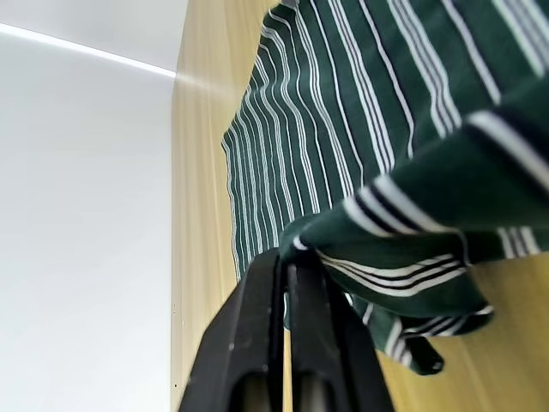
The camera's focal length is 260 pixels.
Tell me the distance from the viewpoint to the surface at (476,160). 3.2 in
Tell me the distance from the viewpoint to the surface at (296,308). 2.5 in
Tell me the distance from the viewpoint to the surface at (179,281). 24.2 in
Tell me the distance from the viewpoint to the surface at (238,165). 13.4 in
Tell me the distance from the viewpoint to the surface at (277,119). 10.0 in
